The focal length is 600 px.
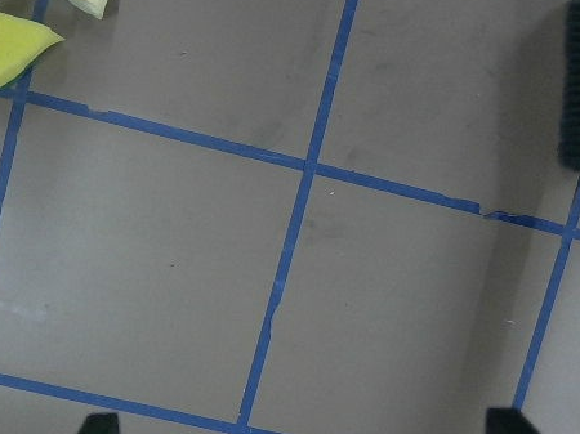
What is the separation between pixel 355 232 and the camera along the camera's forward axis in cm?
51.7

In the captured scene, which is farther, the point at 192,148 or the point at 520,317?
the point at 520,317

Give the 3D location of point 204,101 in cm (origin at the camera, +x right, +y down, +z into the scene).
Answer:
(-7.1, -9.6, 49.0)

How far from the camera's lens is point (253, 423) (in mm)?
529

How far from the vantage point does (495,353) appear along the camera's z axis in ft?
1.79

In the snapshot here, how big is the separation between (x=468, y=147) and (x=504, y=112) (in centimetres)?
4.3

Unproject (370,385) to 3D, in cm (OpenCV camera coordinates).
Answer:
(7.1, 15.0, 53.6)

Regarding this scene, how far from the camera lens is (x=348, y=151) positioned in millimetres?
508

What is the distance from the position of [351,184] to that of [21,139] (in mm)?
277

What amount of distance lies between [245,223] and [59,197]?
0.512 ft

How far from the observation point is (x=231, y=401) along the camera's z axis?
0.52m

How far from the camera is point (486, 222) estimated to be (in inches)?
20.82

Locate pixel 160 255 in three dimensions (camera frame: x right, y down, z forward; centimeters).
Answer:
(-11.0, 3.3, 50.2)

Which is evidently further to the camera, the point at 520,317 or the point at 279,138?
the point at 520,317

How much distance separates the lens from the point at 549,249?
0.54 m

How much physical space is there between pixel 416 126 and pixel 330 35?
10.6 centimetres

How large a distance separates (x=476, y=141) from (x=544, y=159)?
63mm

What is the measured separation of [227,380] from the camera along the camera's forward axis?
52.1cm

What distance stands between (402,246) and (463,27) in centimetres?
19.2

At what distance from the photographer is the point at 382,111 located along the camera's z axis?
1.662 ft

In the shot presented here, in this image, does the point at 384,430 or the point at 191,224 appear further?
the point at 384,430
